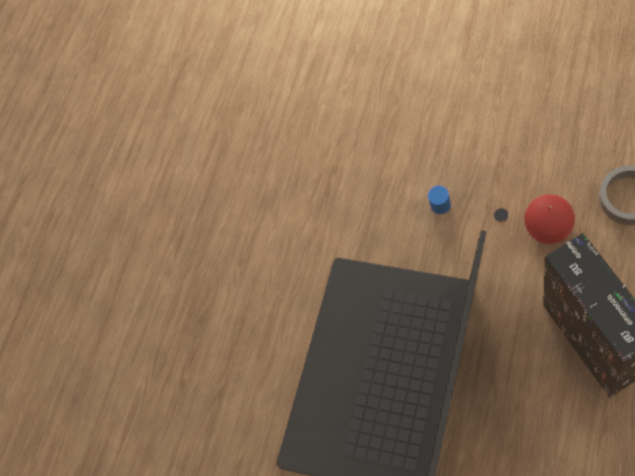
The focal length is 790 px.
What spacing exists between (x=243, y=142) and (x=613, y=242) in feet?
2.200

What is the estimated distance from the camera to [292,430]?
1.203m

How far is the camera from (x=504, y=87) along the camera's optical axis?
4.461 feet

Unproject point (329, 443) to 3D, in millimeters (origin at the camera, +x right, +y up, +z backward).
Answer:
(18, -306, -1181)

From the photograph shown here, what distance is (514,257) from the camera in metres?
1.234

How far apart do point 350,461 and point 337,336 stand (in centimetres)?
19.4

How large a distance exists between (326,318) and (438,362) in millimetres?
194

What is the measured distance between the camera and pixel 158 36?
5.239 ft

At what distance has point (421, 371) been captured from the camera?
118.7 centimetres

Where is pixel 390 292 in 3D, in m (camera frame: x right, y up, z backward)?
(0.116, -0.086, -1.250)

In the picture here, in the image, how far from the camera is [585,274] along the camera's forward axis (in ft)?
3.228

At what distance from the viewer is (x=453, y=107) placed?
137.0 centimetres

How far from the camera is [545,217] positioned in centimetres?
117.2

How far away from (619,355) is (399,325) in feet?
1.238

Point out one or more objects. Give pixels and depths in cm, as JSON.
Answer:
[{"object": "laptop", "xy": [379, 378], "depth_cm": 119.9}, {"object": "cylinder", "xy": [439, 199], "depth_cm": 126.4}, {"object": "box", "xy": [598, 315], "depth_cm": 95.9}]
